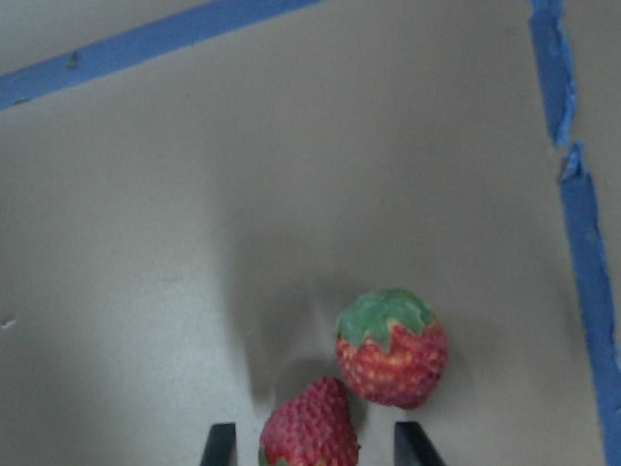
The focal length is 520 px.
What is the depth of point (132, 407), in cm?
17.7
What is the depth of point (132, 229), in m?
0.17
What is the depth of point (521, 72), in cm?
14.7
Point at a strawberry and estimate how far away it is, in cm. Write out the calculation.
Position in the image: (309, 446)
Endpoints: (260, 439), (356, 439)
Size in the image = 356 - 260 = 96 px
True size ~ 2.9 cm
Distance = focal length * true size / size in the image = 520 * 2.9 / 96 = 15.7 cm
